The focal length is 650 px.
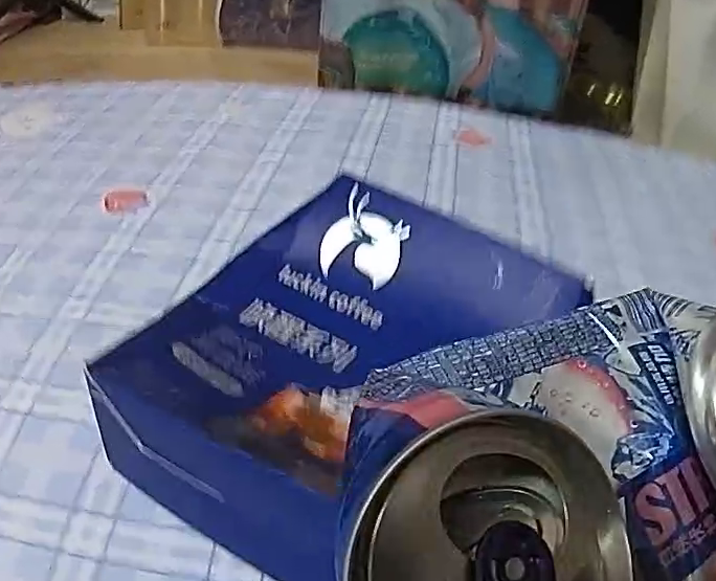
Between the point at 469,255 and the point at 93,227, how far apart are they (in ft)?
0.640

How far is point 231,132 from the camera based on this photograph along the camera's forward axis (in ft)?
1.339

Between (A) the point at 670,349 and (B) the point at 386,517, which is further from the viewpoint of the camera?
(A) the point at 670,349

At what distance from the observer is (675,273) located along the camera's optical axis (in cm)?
31.6

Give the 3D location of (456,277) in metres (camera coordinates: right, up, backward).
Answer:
(0.037, 0.005, -0.240)

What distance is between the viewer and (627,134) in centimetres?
53.8

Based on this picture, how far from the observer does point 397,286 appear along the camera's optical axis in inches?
9.59

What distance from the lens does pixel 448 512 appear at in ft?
0.305

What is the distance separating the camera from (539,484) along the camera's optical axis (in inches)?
3.72

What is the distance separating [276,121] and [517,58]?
184 millimetres

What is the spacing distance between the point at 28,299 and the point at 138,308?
0.058 meters

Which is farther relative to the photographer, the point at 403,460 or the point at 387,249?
the point at 387,249

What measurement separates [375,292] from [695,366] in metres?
0.139

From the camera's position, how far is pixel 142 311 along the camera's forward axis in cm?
26.5

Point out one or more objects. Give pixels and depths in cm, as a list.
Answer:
- flat box [295, 367]: 21.8 cm

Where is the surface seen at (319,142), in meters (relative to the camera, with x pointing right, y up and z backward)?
(-0.026, 0.093, -0.400)

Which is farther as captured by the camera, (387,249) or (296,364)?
(387,249)

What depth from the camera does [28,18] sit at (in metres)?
0.751
